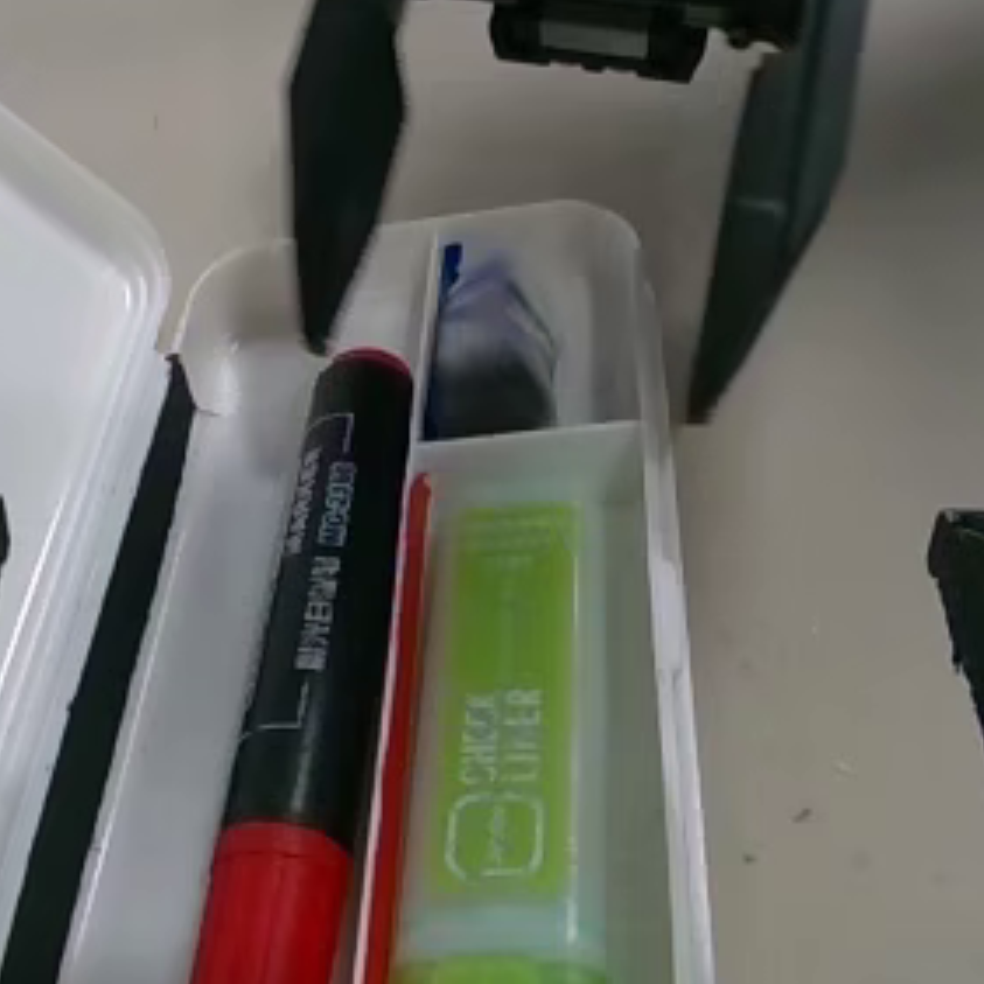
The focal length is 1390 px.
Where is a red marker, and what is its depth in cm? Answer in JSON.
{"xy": [267, 936], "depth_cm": 16.7}
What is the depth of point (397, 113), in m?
0.223
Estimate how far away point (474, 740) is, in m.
0.182
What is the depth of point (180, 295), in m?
0.273
